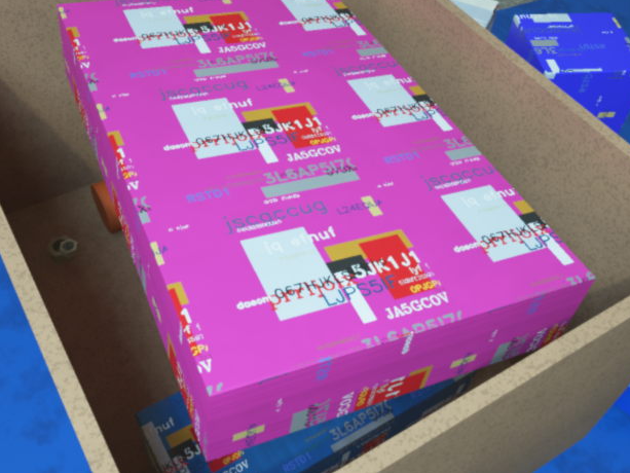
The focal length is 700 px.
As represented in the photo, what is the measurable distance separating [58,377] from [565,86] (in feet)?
1.182

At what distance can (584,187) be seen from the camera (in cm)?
39.7

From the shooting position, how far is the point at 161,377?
0.505 metres

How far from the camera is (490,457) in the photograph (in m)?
0.350

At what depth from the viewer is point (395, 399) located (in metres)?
0.426

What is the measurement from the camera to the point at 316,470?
0.411 m

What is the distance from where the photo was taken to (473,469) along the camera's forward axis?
0.348 meters

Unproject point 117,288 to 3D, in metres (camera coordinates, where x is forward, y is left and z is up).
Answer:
(0.551, 0.155, -0.041)

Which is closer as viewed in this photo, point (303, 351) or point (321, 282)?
point (303, 351)

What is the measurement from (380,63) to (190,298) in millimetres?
225

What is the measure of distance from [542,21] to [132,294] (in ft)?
1.192

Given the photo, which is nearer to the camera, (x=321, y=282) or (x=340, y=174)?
(x=321, y=282)

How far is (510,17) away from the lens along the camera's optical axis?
830 mm

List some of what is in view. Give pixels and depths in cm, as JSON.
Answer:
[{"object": "box", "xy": [302, 210], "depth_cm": 33.7}, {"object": "nut", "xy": [67, 245], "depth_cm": 55.7}]

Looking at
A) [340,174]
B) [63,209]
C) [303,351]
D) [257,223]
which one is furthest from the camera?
[63,209]

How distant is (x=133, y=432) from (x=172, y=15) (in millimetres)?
278

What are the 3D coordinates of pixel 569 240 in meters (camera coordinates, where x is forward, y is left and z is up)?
(0.423, -0.153, -0.002)

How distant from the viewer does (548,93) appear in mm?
393
